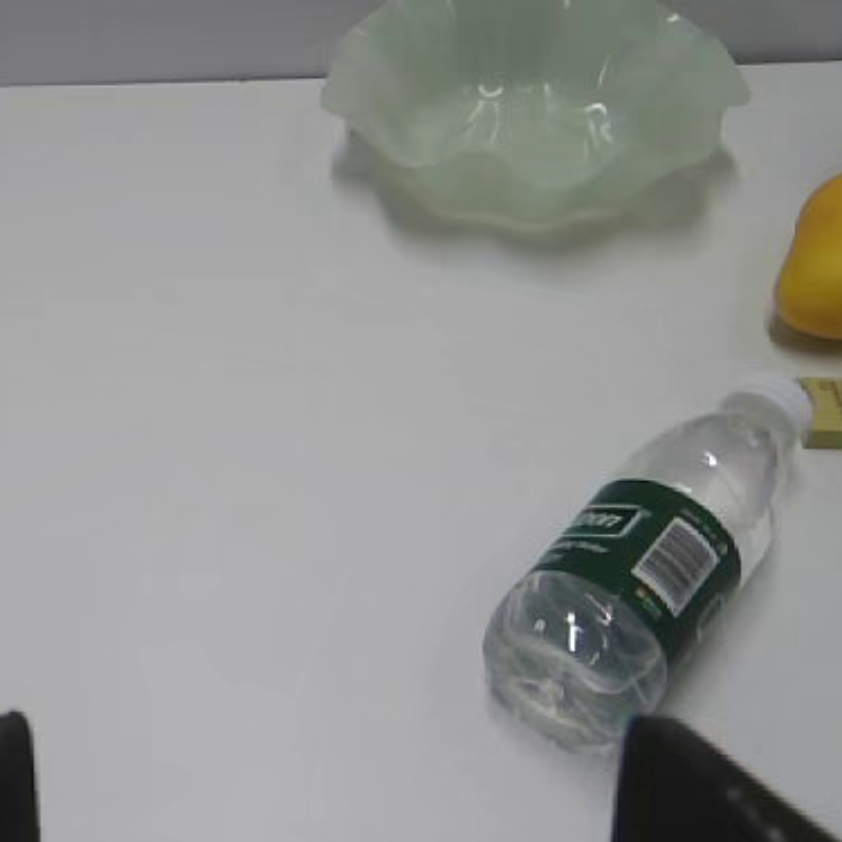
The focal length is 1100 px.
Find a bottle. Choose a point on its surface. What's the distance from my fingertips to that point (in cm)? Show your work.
Where the fingertips would meet: at (322, 824), depth ≈ 12.0 cm
Bottle: at (589, 638), depth ≈ 34.9 cm
Forward = object depth − fingertip depth = 34.9 − 12.0 = 22.9 cm
Right of the fingertips ≈ 9.0 cm
Down from the fingertips ≈ 0.9 cm
Straight-line distance = √(forward² + right² + down²) = √(22.9² + 9.0² + 0.9²) = 24.6 cm
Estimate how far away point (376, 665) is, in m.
0.402
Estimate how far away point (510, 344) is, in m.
0.517
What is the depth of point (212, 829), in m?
0.363
